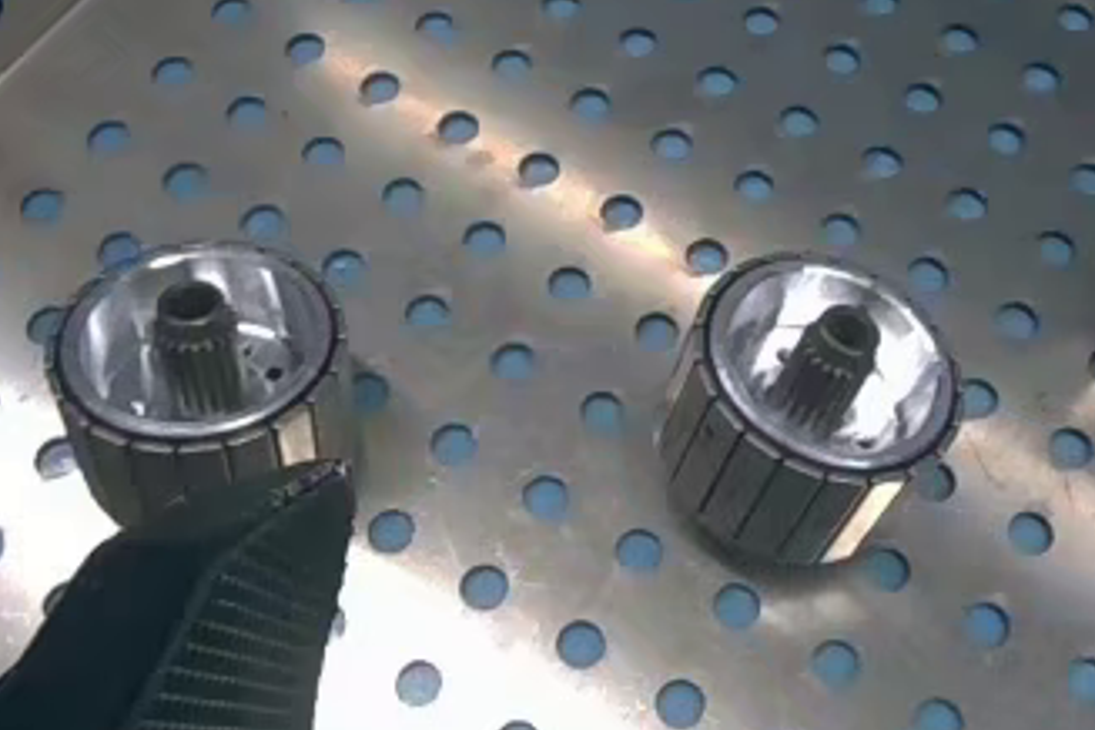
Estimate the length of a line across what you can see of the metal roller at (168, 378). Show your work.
Actual size ≈ 3.7 cm
Opposite edges: (62, 413), (340, 324)
Size in pixels = sqrt((340 - 62)^2 + (413 - 324)^2) = 292 px
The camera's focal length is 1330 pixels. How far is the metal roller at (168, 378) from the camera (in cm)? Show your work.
Depth = focal length * actual size / size in pixels = 1330 * 3.7 / 292 = 16.9 cm
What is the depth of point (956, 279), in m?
0.217
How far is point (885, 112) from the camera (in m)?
0.232
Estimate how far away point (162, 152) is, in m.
0.217
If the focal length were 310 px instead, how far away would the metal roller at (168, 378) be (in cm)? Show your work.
Depth = focal length * actual size / size in pixels = 310 * 3.7 / 292 = 3.9 cm
